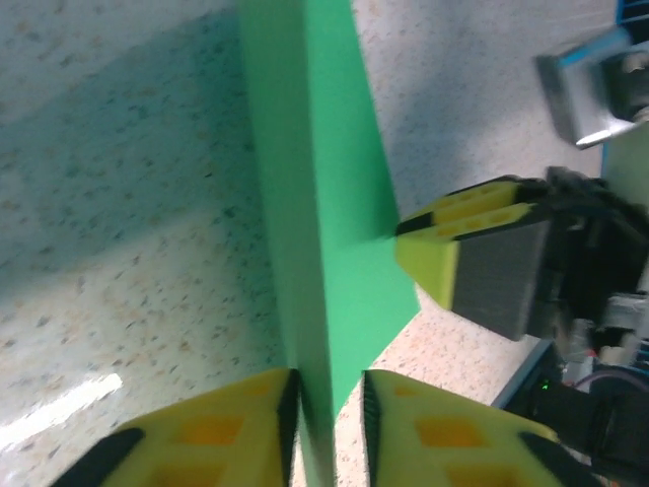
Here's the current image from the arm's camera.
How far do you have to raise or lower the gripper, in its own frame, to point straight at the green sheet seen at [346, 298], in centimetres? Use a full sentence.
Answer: In the end effector's frame, the vertical correction needed to align with the green sheet seen at [346, 298] is 4.6 centimetres down.
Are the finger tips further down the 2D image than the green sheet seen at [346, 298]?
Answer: Yes.
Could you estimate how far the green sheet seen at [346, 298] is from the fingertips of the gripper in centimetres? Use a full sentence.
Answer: Measured from the fingertips, the green sheet seen at [346, 298] is 11.3 centimetres away.
